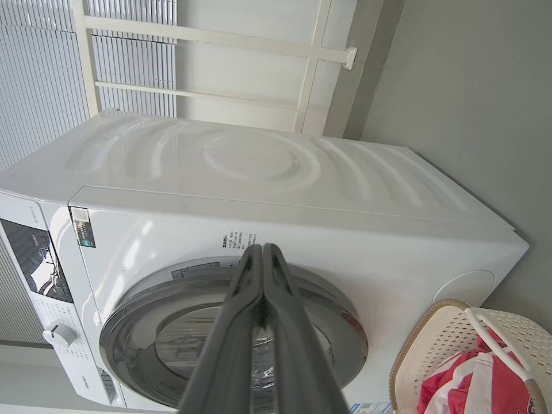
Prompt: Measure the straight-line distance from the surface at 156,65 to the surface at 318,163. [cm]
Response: 90.9 cm

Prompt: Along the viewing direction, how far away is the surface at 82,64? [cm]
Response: 101.7 cm

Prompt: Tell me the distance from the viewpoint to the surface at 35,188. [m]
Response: 0.365 m

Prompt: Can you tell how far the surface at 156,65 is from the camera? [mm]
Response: 1102 mm

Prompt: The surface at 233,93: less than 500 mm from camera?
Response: no

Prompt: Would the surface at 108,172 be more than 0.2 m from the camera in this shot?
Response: yes

